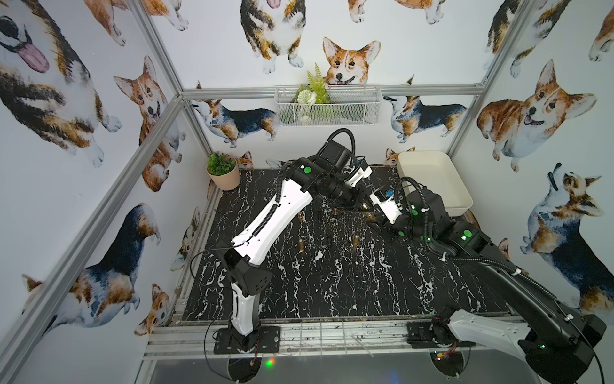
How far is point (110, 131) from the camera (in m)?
0.627
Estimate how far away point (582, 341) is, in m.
0.380
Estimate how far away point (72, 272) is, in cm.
49.3
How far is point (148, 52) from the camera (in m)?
0.794
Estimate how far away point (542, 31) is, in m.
0.725
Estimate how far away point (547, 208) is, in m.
0.720
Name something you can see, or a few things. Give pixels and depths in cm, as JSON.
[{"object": "aluminium front rail frame", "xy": [353, 338], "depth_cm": 76.2}, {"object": "small potted green plant", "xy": [223, 169], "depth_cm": 105.2}, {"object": "artificial fern with white flower", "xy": [315, 91], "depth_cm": 83.1}]
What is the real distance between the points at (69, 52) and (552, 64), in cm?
124.6
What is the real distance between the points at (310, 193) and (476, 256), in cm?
34.4
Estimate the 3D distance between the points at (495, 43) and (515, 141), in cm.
35.7
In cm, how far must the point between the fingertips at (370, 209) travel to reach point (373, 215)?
1.9
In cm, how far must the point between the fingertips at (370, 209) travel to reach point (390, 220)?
8.8
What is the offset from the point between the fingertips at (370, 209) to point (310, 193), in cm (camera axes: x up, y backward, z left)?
4.9, 17.3, 16.2
